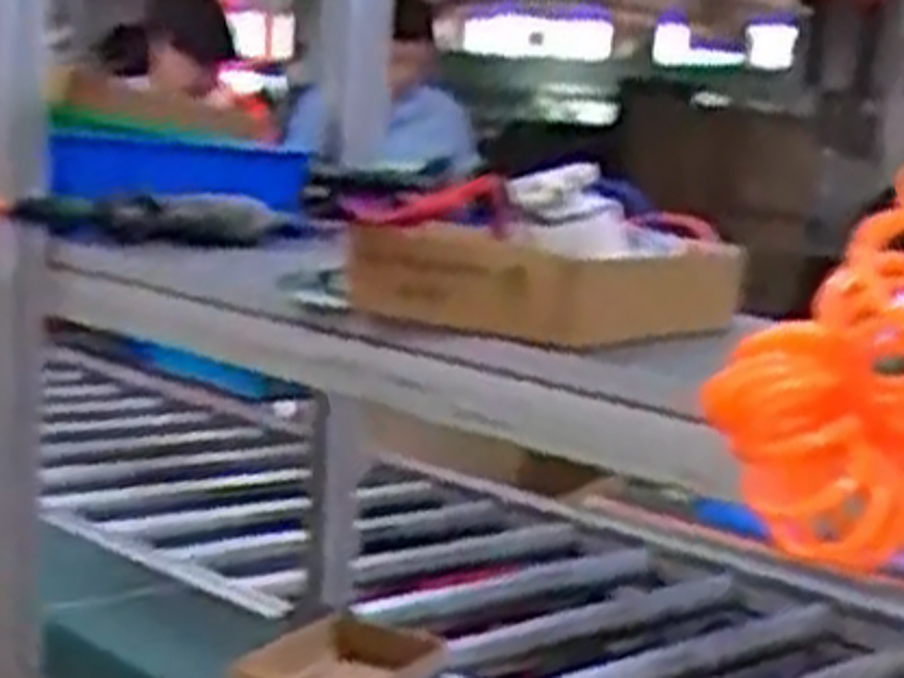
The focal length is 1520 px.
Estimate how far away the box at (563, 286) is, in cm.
101.0
